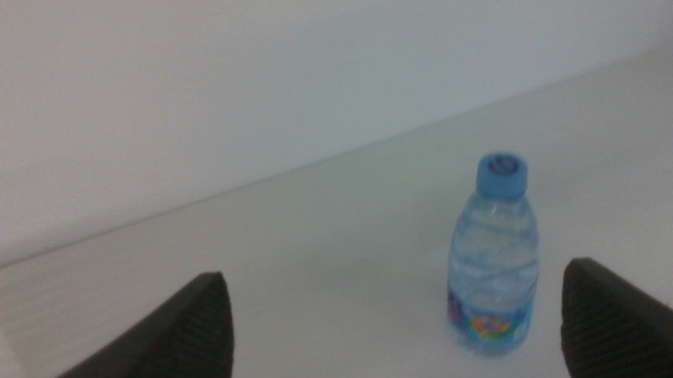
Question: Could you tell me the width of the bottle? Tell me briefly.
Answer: The bottle is approximately 5.9 centimetres in width.

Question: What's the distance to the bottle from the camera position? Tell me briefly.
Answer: The bottle has a depth from the camera of 34.3 centimetres.

